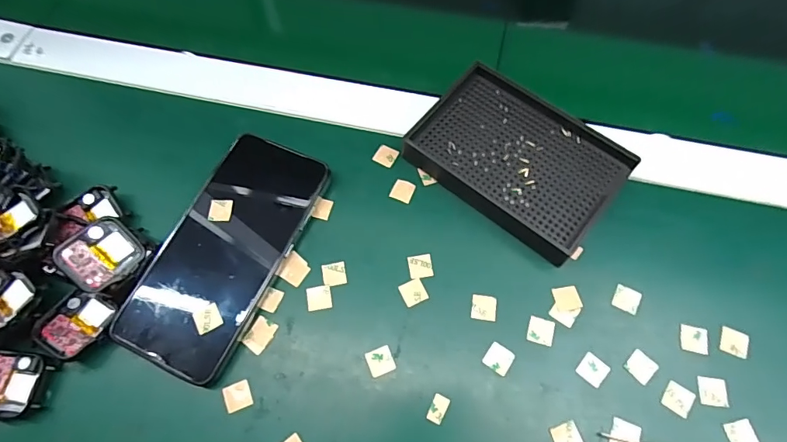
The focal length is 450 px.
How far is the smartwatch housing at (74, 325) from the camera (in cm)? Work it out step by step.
Opposite edges: (44, 349), (105, 298)
Actual size parallel to the image plane ≈ 5.1 cm
Size in the image = √((105 − 44)² + (349 − 298)²) = 80 px
Depth = focal length × actual size / size in the image = 450 × 5.1 / 80 = 28.7 cm
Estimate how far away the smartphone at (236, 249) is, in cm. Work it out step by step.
Opposite edges: (288, 149), (155, 365)
Actual size parallel to the image plane ≈ 17.0 cm
Size in the image = √((288 − 155)² + (365 − 149)²) = 254 px
Depth = focal length × actual size / size in the image = 450 × 17.0 / 254 = 30.1 cm
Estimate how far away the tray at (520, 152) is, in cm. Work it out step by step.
Opposite edges: (439, 99), (599, 213)
Actual size parallel to the image plane ≈ 14.1 cm
Size in the image = √((599 − 439)² + (213 − 99)²) = 196 px
Depth = focal length × actual size / size in the image = 450 × 14.1 / 196 = 32.4 cm
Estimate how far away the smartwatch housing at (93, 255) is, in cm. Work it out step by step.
Opposite edges: (67, 277), (133, 233)
Actual size parallel to the image plane ≈ 5.0 cm
Size in the image = √((133 − 67)² + (277 − 233)²) = 79 px
Depth = focal length × actual size / size in the image = 450 × 5.0 / 79 = 28.5 cm
